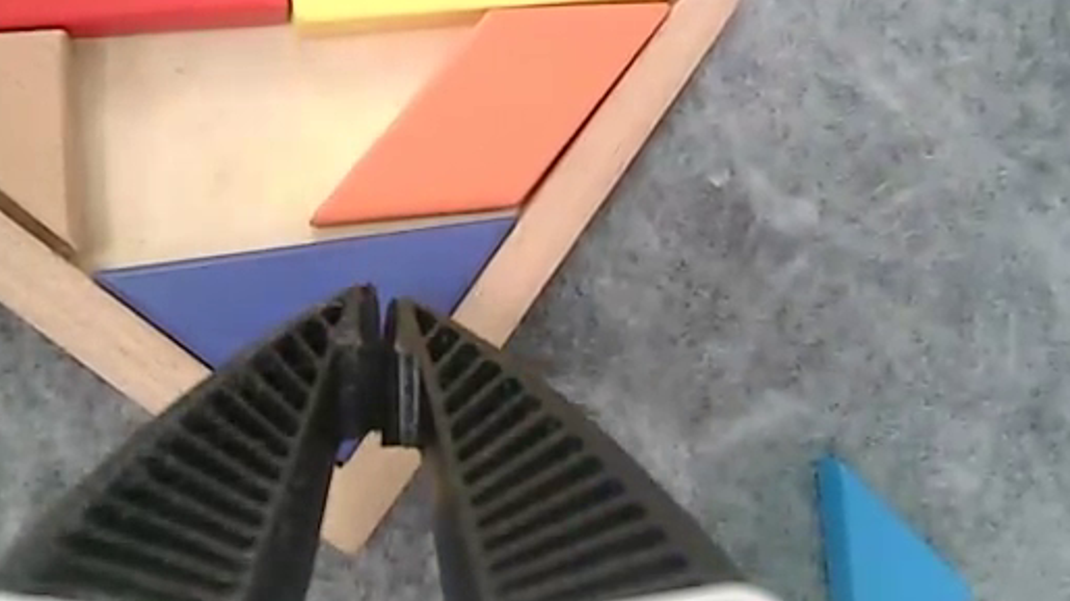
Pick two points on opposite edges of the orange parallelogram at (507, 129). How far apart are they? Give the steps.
True size: about 2.5 cm
Opposite edges: (438, 70), (551, 166)
Size in pixels = sqrt((551 - 438)^2 + (166 - 70)^2) = 148 px
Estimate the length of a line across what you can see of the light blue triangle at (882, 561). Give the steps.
True size: about 2.1 cm
Opposite edges: (826, 567), (942, 555)
Size in pixels = sqrt((942 - 826)^2 + (567 - 555)^2) = 117 px
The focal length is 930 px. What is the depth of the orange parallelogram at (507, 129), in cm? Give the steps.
Depth = focal length * true size / size in pixels = 930 * 2.5 / 148 = 15.7 cm
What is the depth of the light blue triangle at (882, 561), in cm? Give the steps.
Depth = focal length * true size / size in pixels = 930 * 2.1 / 117 = 16.7 cm
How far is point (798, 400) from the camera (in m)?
0.176
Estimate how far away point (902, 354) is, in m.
0.182
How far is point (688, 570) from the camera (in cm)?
8.1
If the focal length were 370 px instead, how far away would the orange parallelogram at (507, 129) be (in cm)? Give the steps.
Depth = focal length * true size / size in pixels = 370 * 2.5 / 148 = 6.2 cm
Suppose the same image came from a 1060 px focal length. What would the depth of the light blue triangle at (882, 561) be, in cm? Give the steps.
Depth = focal length * true size / size in pixels = 1060 * 2.1 / 117 = 19.0 cm
